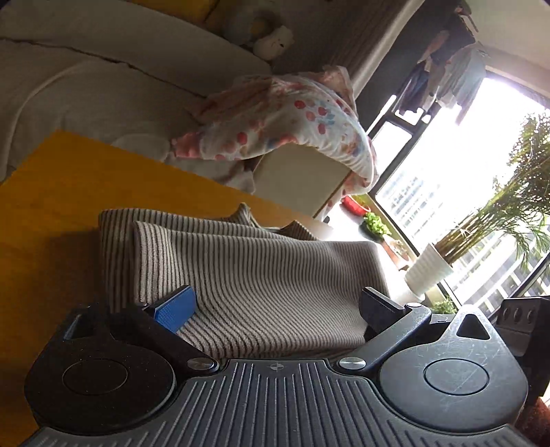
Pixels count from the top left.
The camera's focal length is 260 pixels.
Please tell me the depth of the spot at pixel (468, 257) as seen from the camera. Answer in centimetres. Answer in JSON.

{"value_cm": 177.0}

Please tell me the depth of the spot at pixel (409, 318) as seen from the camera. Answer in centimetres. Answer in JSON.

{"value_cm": 8.6}

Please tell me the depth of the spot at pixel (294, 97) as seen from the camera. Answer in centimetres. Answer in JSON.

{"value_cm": 50.4}

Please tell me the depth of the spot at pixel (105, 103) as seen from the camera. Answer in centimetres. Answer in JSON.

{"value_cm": 46.6}

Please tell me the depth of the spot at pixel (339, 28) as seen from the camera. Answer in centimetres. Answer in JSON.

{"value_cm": 90.5}

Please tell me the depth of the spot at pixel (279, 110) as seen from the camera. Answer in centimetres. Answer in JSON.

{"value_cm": 49.1}

